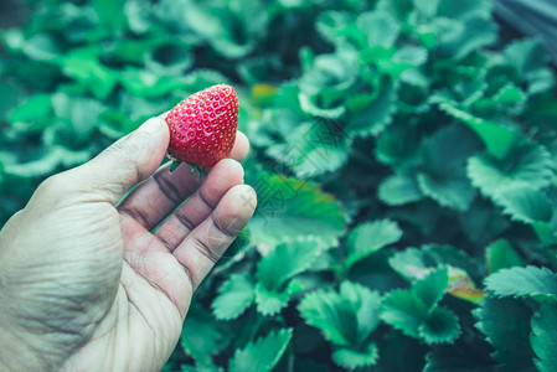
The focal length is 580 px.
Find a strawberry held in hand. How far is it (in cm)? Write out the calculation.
Location: (204, 127)
Edge pixels: (181, 160), (230, 86)
Apparent size = √((230 − 181)² + (160 − 86)²) = 89 px
Physical size ≈ 4.1 cm
Depth = focal length × physical size ÷ apparent size = 580 × 4.1 ÷ 89 = 26.7 cm
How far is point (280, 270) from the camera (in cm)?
30.2
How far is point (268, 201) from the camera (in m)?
0.321
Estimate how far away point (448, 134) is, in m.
0.353
